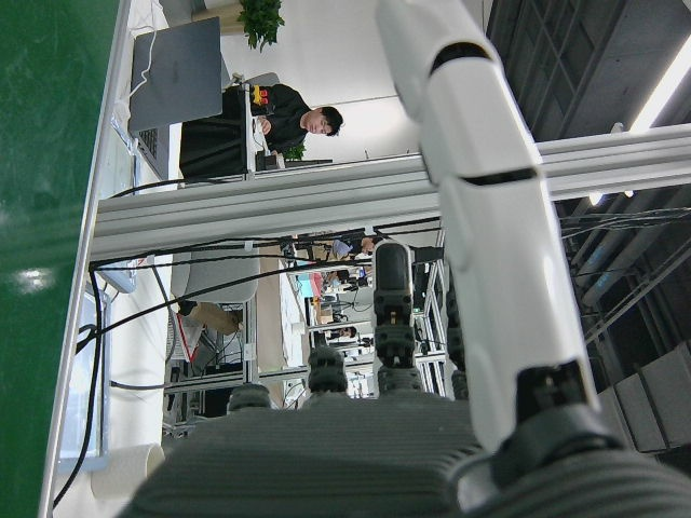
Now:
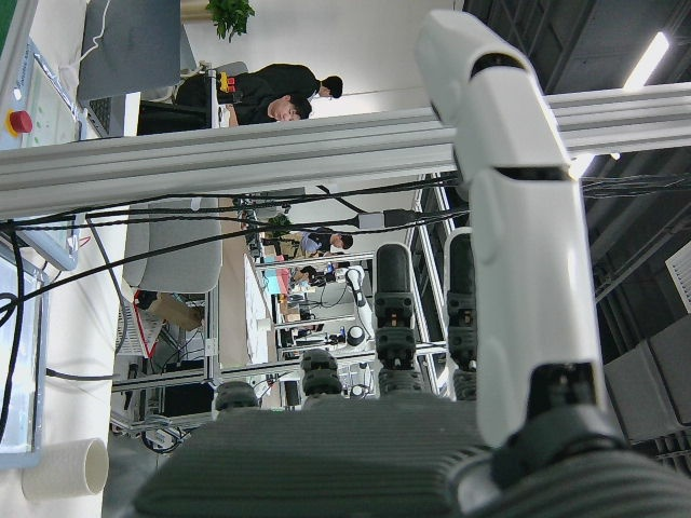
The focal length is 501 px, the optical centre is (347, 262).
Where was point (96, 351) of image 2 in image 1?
[149, 361]
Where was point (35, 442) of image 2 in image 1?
[103, 448]
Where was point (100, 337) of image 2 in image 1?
[153, 348]
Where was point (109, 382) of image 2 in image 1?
[161, 390]
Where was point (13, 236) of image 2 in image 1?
[92, 274]
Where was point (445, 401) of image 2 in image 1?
on the gripper
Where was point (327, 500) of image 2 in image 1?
on the gripper
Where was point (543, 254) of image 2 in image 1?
moved
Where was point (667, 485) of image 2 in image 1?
on the gripper
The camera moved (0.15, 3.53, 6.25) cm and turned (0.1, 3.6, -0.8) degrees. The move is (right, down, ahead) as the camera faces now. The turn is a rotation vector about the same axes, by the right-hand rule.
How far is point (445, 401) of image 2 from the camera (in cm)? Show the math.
Same point in image 1: it moves with the camera, so can't triangulate
Estimated depth ~ 11.4 cm
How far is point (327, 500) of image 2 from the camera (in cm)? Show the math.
Same point in image 1: it moves with the camera, so can't triangulate
Estimated depth ~ 7.9 cm
